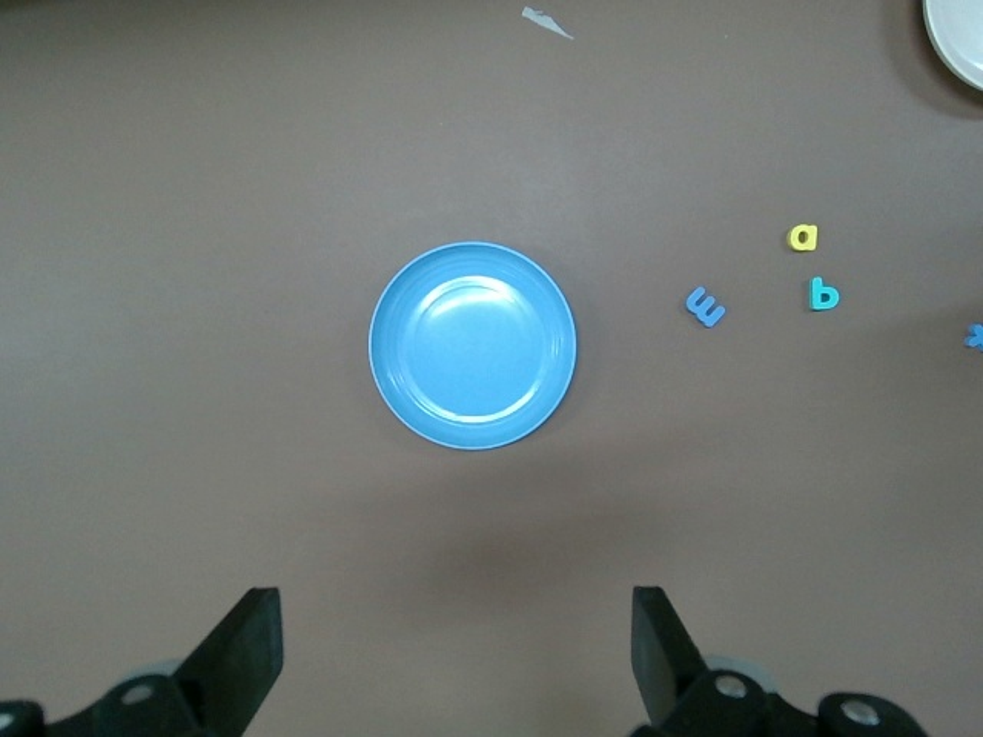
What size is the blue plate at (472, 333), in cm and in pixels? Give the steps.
True size: about 19.8 cm
Opposite edges: (472, 243), (472, 449)
Size in the image = 449 - 243 = 206 px
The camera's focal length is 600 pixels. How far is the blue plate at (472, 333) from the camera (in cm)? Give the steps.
Depth = focal length * true size / size in the image = 600 * 19.8 / 206 = 57.7 cm
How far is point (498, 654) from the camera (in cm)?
61.8
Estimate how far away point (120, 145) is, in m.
0.583
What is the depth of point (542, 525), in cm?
60.5
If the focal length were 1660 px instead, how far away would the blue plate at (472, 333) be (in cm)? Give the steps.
Depth = focal length * true size / size in the image = 1660 * 19.8 / 206 = 159.6 cm
